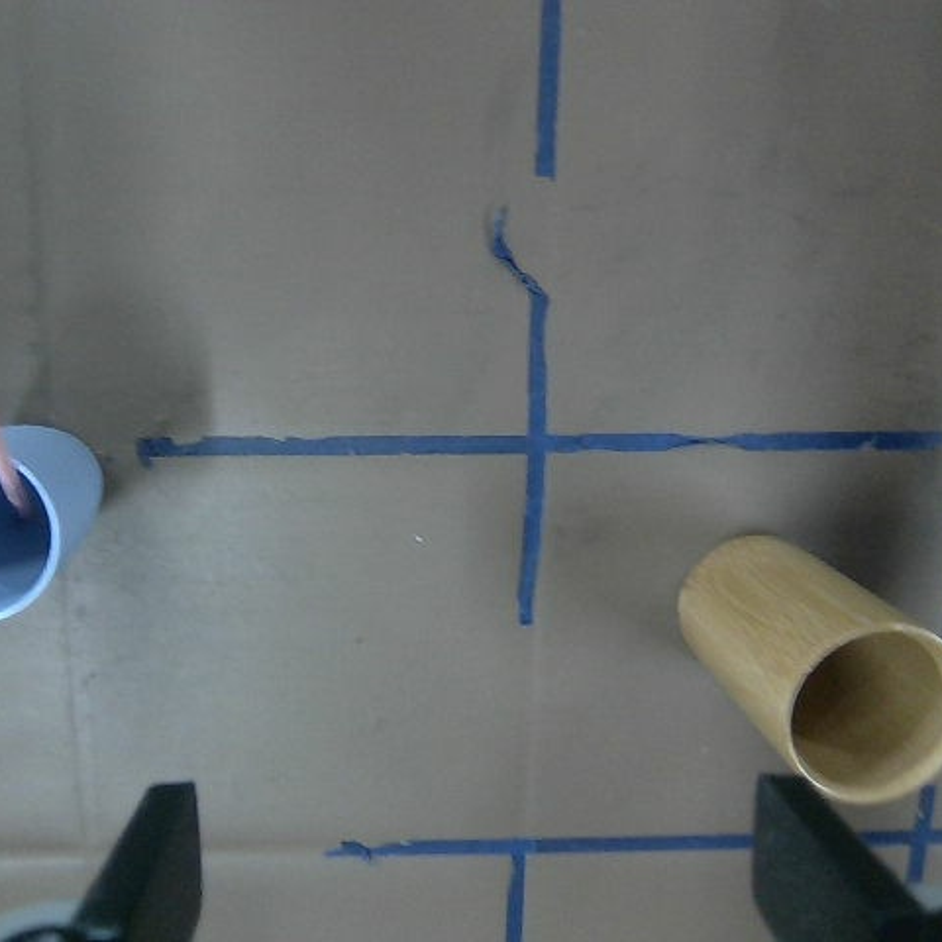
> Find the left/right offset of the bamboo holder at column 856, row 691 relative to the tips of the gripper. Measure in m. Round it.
right 0.21 m
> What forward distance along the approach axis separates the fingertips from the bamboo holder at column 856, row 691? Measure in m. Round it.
0.28 m
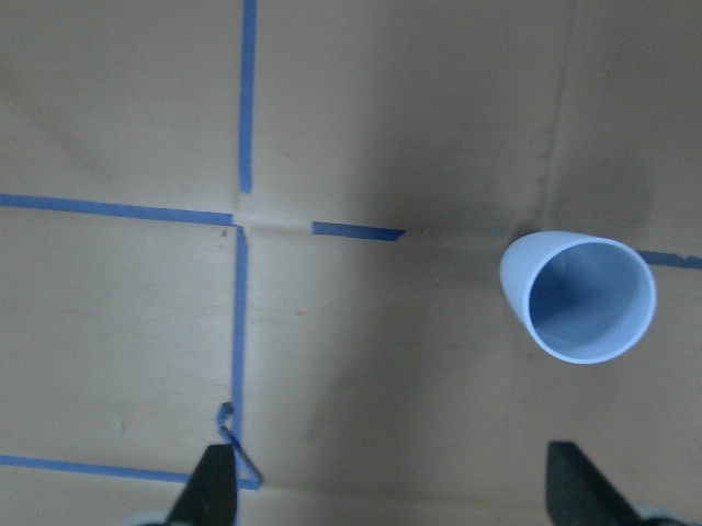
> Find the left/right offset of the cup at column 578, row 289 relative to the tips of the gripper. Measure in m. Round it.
right 0.16 m
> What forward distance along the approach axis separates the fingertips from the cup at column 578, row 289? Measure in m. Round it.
0.22 m
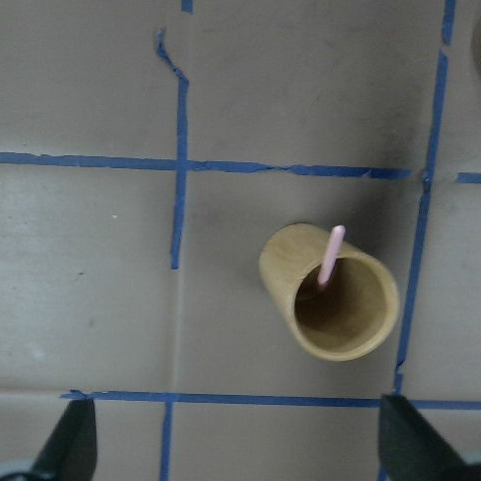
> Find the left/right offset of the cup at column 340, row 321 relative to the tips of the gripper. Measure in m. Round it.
right 0.11 m
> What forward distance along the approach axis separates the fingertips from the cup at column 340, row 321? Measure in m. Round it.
0.24 m
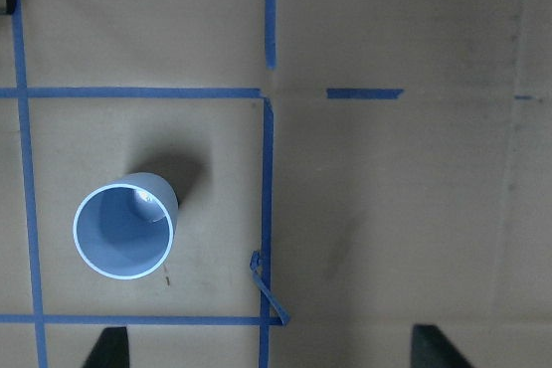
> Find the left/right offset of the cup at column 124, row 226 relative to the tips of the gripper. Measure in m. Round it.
left 0.12 m
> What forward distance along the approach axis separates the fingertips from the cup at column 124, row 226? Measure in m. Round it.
0.29 m
